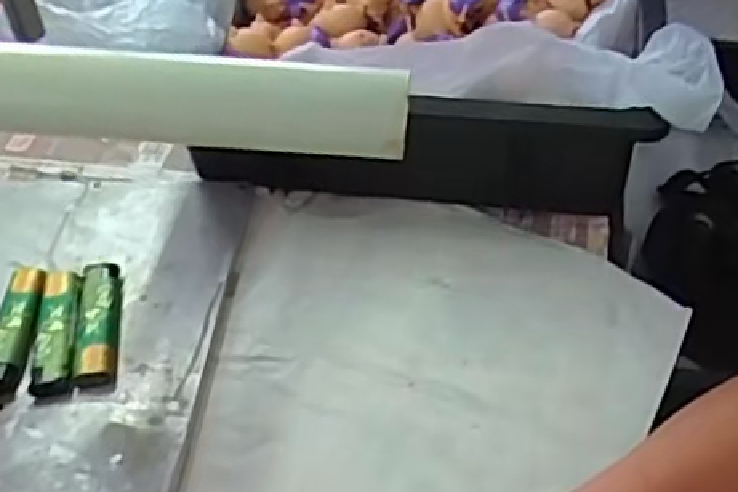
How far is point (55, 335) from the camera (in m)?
0.507
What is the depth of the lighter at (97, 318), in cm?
51.6
